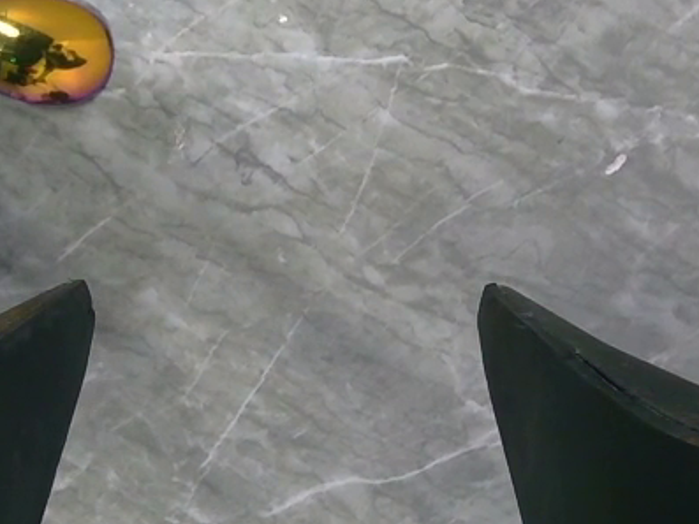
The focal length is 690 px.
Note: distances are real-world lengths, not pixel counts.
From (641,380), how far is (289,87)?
18.4 centimetres

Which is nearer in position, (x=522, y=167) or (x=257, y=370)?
(x=522, y=167)

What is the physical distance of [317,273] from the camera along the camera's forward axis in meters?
0.269

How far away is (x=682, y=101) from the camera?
0.790 feet

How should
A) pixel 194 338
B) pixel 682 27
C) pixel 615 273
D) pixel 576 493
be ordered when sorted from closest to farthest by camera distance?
pixel 576 493 → pixel 682 27 → pixel 615 273 → pixel 194 338

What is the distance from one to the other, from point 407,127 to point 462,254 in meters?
0.052

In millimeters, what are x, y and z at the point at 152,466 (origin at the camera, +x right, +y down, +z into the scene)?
(-85, 88, 300)

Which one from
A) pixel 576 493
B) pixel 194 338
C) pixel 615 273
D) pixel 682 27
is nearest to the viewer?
pixel 576 493

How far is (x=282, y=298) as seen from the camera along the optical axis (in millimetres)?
273

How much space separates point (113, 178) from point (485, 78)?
14.5 cm

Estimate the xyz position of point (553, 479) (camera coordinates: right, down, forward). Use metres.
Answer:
(0.031, 0.033, 0.110)

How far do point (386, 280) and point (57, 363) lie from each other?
156mm

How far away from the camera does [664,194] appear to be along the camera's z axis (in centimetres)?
25.0

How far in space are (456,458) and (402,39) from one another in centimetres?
16.5

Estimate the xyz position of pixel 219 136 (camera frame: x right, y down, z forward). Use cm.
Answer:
(-4.9, -4.8, 25.6)

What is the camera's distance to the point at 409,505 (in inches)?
11.59

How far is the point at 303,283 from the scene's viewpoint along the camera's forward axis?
27.0 cm

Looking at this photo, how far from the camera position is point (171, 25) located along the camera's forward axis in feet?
0.806

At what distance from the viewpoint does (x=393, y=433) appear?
28.6 cm

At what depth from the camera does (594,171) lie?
25.0cm

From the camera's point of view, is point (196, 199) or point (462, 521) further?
point (462, 521)
